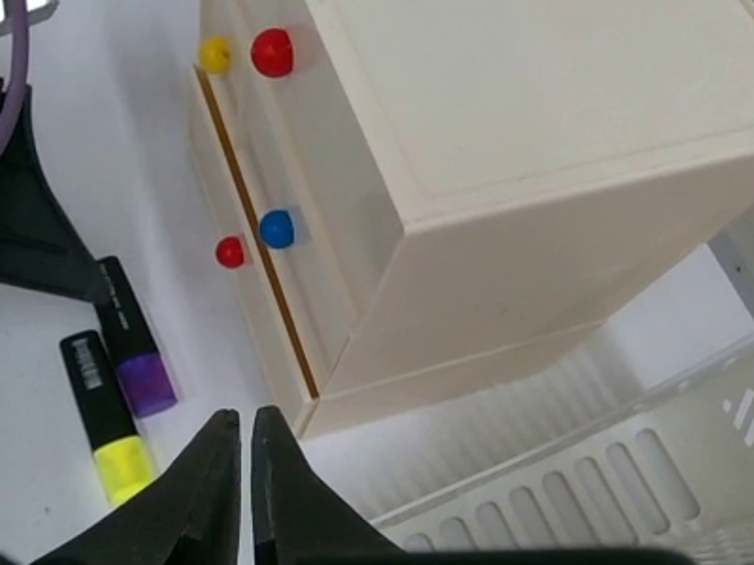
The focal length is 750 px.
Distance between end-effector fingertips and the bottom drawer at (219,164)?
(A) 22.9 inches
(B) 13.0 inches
(B) 13.0 inches
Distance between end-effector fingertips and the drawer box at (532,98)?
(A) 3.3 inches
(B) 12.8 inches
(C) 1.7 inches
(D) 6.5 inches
(D) 6.5 inches
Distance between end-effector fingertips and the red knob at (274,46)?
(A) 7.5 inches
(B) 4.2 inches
(A) 7.5 inches
